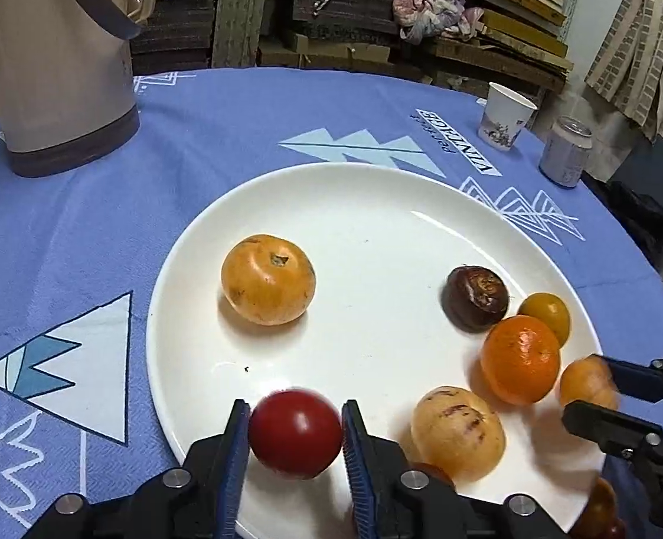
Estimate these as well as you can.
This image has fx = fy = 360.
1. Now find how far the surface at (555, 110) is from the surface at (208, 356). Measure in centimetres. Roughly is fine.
189 cm
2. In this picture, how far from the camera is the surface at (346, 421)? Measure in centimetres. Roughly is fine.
10 cm
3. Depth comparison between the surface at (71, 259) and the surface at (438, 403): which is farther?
The surface at (71, 259)
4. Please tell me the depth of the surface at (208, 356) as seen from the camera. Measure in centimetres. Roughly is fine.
16 cm
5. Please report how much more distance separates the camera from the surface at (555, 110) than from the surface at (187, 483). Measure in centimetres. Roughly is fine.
134 cm
